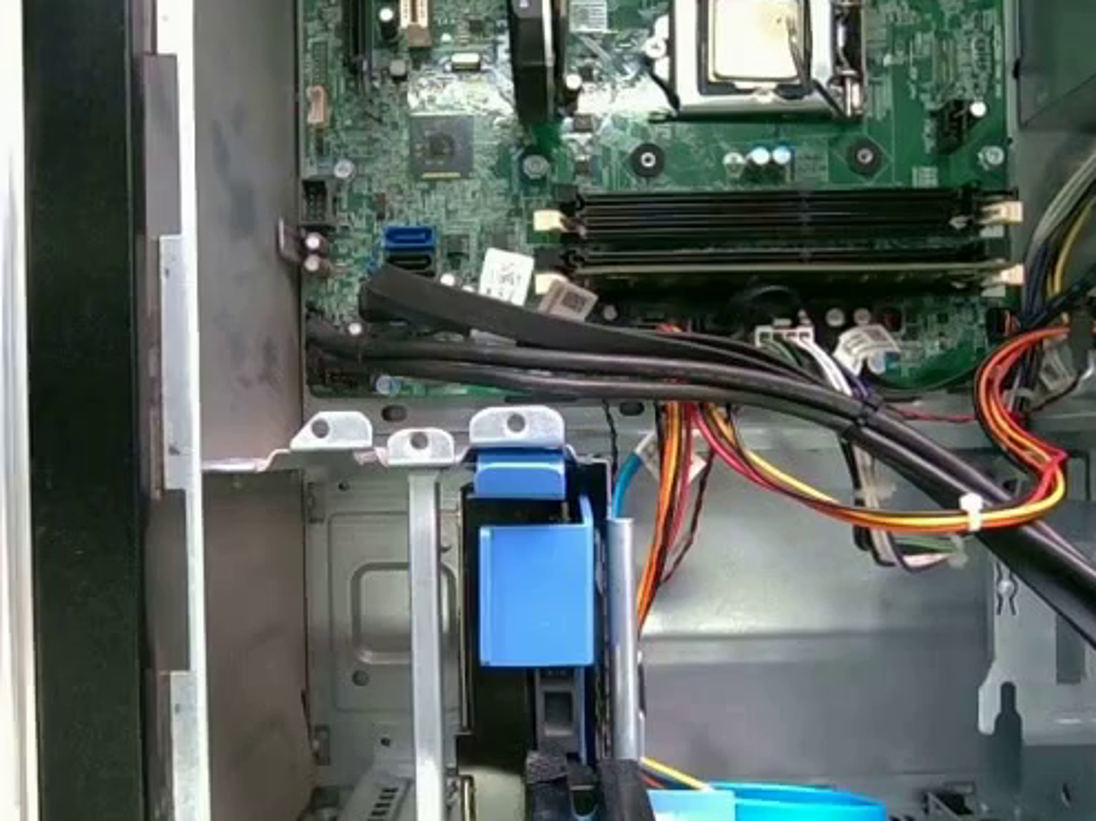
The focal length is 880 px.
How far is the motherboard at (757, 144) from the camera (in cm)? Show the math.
Actual size ~ 24.3 cm
Opposite edges: (302, 144), (1006, 144)
Size in the image = 1006 - 302 = 704 px
Depth = focal length * actual size / size in the image = 880 * 24.3 / 704 = 30.4 cm
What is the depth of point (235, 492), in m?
0.244
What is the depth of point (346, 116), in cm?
30.2
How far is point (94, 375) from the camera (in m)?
0.146
